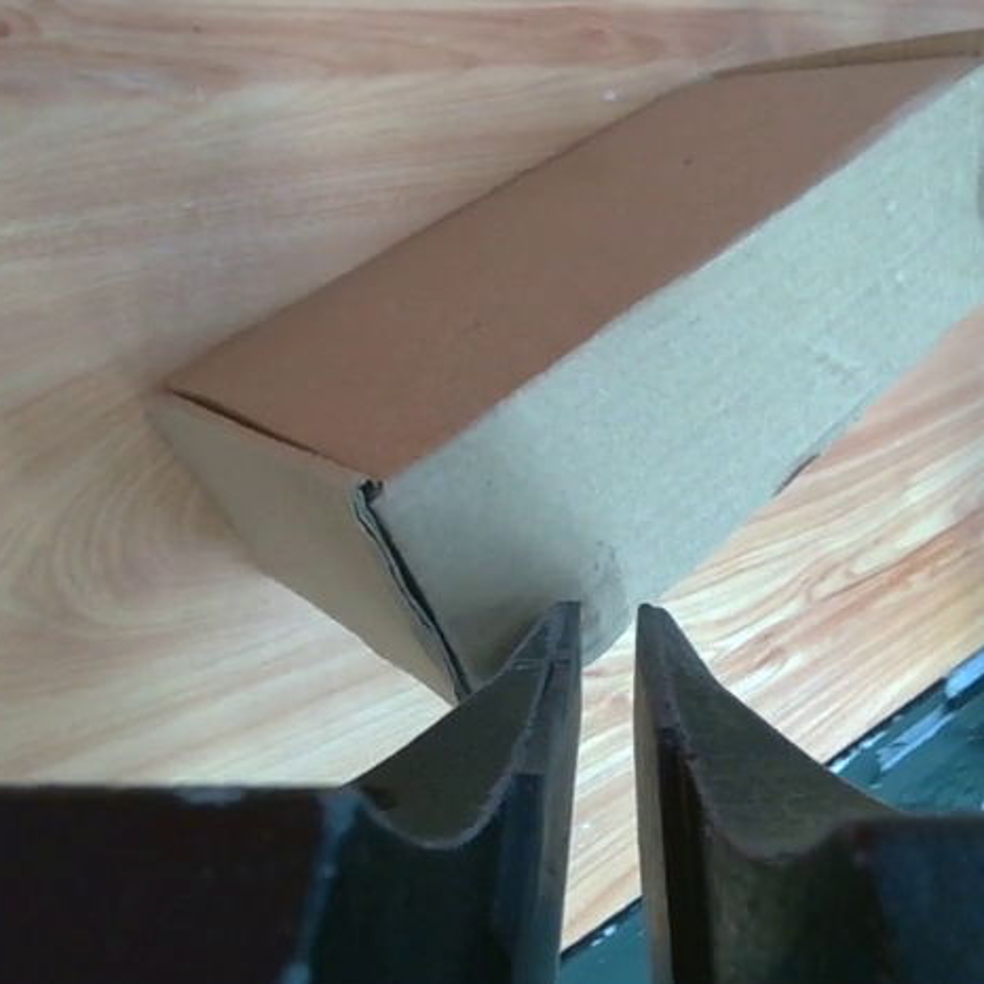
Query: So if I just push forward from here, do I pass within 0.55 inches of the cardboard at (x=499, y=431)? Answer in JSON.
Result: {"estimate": false}
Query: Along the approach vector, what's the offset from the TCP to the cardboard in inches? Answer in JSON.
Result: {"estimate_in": 0.5}
